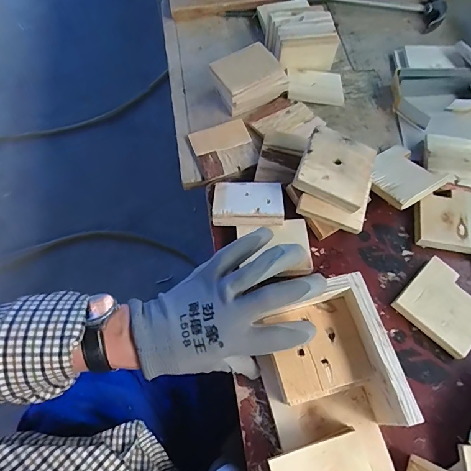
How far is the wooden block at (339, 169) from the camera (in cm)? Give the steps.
Endpoints: (303, 154), (369, 183)
Real span: about 9.2 cm
Apparent span = sqrt((369 - 303)^2 + (183 - 154)^2) = 72 px
Focal length: about 370 px
Distance = focal length * real span / apparent span = 370 * 9.2 / 72 = 47.3 cm
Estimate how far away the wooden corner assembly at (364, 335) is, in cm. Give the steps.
Endpoints: (334, 276), (399, 426)
Real span: about 16.6 cm
Apparent span = sqrt((399 - 334)^2 + (426 - 276)^2) = 163 px
Distance = focal length * real span / apparent span = 370 * 16.6 / 163 = 37.7 cm
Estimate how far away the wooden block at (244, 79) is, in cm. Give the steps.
Endpoints: (218, 93), (279, 63)
Real span: about 10.5 cm
Apparent span = sqrt((279 - 218)^2 + (93 - 63)^2) = 68 px
Distance = focal length * real span / apparent span = 370 * 10.5 / 68 = 57.1 cm
